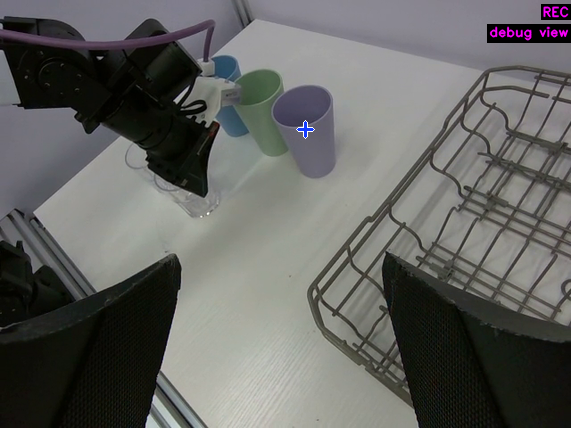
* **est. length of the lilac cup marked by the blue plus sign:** 13.8 centimetres
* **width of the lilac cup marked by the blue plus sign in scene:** 7.6 centimetres
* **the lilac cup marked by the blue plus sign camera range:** 46.3 centimetres
